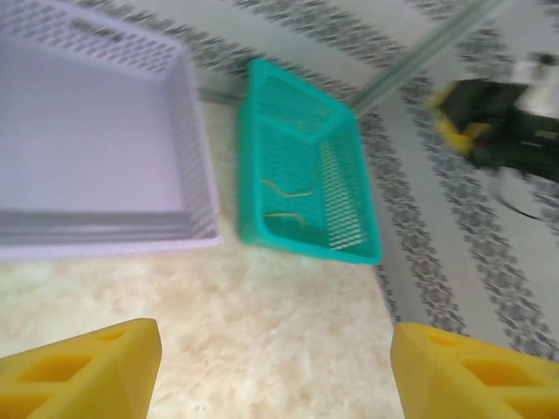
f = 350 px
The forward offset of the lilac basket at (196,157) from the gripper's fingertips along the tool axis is 41 centimetres.
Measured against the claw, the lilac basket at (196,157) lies left.
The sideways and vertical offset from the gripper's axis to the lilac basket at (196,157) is 11 centimetres left and 7 centimetres down.
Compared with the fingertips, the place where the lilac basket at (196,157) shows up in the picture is higher.
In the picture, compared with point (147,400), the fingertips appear higher.
